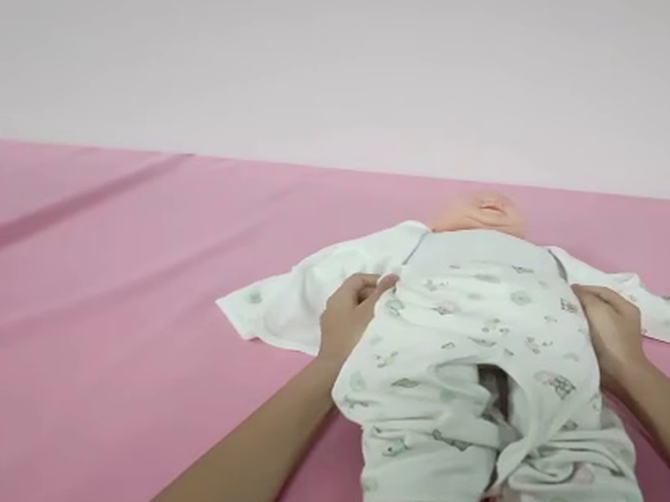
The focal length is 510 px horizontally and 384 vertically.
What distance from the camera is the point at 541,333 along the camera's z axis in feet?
1.118

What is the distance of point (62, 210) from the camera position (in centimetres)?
70.0

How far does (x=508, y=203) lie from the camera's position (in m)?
0.521

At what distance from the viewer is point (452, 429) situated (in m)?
0.275

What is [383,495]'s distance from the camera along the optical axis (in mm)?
277

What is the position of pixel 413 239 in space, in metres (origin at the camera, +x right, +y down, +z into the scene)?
(0.077, -0.015, 0.488)

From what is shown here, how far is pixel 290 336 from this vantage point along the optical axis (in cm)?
46.9

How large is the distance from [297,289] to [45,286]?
0.787 ft

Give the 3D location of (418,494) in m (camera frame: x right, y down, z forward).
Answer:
(0.044, 0.169, 0.266)

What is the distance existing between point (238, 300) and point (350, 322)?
14.3 centimetres

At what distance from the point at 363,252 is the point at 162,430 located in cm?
23.9

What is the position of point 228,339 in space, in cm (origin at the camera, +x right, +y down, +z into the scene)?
(-8.9, 10.1, 48.0)

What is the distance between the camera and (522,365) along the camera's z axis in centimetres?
31.4

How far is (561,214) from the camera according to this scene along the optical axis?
2.259ft

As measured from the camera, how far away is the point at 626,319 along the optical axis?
0.372 m
